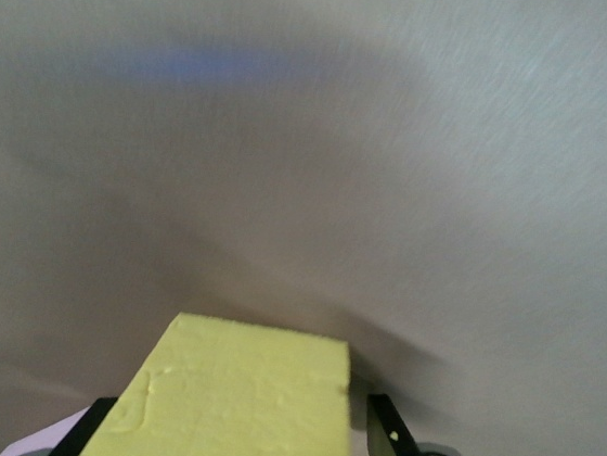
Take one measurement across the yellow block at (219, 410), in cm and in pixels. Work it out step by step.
Physical span ~ 5.8 cm
Edge pixels: (112, 410), (348, 410)
Apparent span = 348 - 112 = 236 px
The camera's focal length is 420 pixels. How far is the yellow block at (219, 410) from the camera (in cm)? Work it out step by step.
Distance = focal length * physical span / apparent span = 420 * 5.8 / 236 = 10.3 cm
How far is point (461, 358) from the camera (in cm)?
13.3
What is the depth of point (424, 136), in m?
0.110
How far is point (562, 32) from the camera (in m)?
0.098
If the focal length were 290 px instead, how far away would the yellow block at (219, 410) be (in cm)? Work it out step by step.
Distance = focal length * physical span / apparent span = 290 * 5.8 / 236 = 7.1 cm
